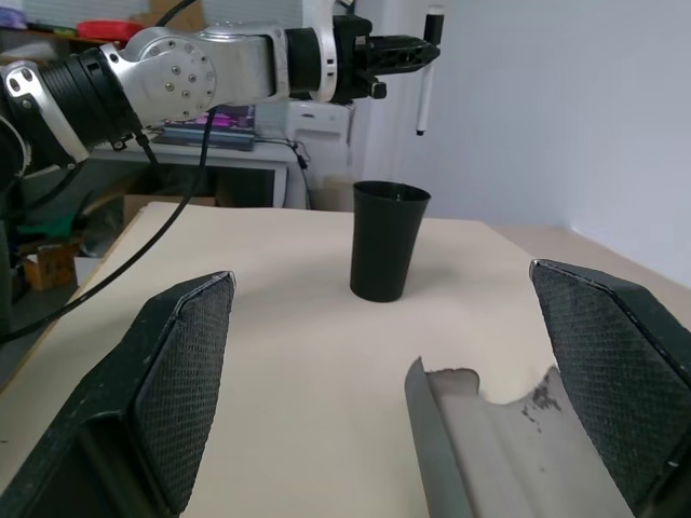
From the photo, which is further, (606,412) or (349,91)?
(349,91)

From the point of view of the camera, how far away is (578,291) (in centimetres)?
8.2

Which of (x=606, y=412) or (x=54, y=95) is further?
(x=54, y=95)

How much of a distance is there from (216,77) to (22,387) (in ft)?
0.830

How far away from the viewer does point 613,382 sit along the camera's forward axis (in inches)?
2.80

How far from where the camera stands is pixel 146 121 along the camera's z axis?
28.9cm

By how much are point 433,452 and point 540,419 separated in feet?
0.335

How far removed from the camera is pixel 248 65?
1.012 feet

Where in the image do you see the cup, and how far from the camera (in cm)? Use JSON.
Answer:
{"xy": [389, 241], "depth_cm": 42.3}

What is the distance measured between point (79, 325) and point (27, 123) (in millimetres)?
174

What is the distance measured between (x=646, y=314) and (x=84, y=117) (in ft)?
1.001

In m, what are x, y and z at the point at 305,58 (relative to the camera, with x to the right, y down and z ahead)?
(-0.026, -0.151, 0.323)

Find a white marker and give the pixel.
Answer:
[427,76]

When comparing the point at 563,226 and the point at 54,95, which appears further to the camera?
the point at 563,226

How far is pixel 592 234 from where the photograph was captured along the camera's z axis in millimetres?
780

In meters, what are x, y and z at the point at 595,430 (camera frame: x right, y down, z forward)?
(0.046, 0.031, 0.076)

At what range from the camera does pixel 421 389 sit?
0.937 ft

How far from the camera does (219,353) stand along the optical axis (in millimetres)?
89

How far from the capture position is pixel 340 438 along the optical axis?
276 mm
